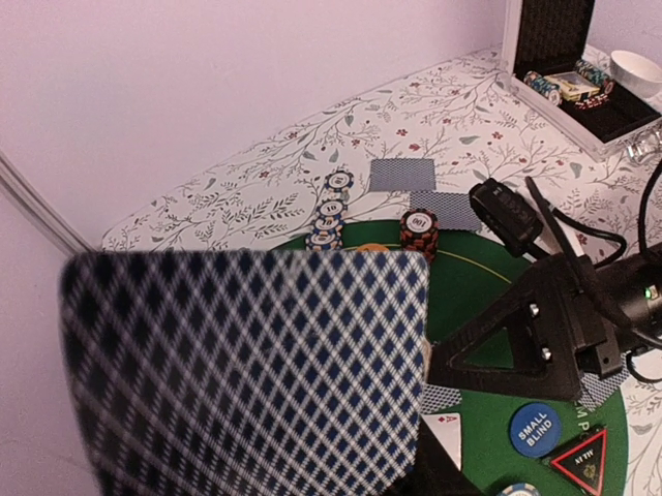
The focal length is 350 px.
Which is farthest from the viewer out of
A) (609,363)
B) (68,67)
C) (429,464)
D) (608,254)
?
(68,67)

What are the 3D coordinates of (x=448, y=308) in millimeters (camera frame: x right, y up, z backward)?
(117, -63, -325)

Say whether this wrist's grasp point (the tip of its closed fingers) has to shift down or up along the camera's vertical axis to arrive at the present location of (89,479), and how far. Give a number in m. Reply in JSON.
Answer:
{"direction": "down", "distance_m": 0.219}

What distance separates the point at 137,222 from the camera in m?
0.514

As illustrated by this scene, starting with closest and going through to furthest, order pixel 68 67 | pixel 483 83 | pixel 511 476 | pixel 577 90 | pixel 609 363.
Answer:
pixel 609 363, pixel 511 476, pixel 68 67, pixel 577 90, pixel 483 83

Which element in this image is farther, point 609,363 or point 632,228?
point 632,228

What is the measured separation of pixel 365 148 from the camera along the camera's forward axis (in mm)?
491

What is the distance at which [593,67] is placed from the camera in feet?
1.484

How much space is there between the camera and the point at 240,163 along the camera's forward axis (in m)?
0.535

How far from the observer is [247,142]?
1.806 feet

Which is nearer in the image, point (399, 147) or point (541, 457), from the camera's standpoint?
point (541, 457)

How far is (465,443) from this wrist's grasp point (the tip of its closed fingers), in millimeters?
225

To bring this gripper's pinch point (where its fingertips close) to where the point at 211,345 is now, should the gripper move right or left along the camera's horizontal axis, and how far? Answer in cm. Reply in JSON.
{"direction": "left", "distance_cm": 1.6}

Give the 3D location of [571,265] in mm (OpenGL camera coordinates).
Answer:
(119, -11, -144)

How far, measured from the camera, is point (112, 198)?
1.612 ft

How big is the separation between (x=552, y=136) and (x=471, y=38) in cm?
30.6

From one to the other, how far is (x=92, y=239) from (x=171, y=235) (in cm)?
18.4

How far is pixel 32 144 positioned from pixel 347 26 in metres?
0.504

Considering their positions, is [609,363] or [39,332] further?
[39,332]

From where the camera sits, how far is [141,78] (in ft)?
1.306

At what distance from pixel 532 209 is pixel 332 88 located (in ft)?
1.468

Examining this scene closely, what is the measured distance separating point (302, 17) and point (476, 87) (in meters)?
0.315

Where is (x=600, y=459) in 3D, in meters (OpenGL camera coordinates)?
(0.228, -0.181, -0.195)

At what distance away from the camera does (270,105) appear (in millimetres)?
524

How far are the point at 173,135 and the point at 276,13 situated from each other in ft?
0.771

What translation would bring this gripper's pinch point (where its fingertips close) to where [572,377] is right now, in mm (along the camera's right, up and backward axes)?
(104, -6, -24)

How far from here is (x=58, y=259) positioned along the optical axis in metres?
0.446
